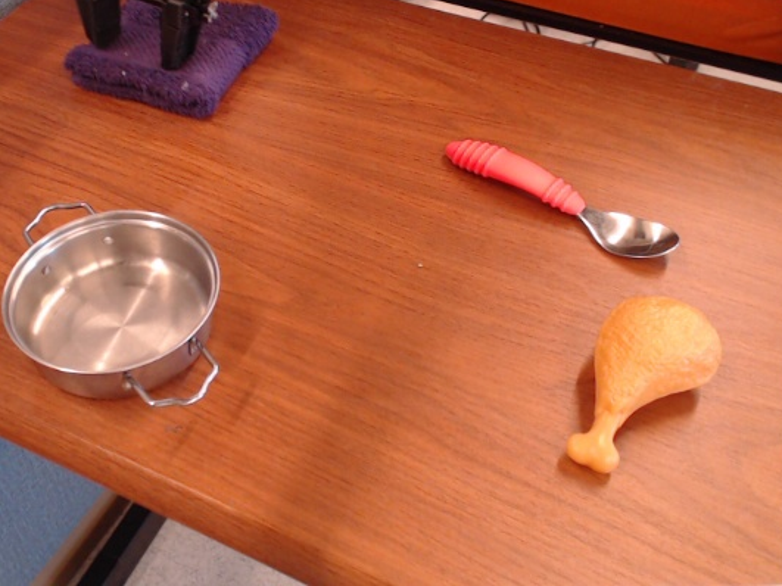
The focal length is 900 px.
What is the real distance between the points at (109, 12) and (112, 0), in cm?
0.8
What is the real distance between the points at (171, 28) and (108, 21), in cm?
6.2
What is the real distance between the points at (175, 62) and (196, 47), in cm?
2.2
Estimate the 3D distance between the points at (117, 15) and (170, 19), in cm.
6.7
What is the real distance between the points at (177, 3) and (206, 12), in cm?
1.8
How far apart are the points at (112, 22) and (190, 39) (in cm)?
5.7
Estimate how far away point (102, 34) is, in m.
0.571
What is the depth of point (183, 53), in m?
0.547
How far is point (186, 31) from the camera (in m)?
0.534
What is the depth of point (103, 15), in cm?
56.5
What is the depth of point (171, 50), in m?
0.546
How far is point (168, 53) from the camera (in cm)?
54.9
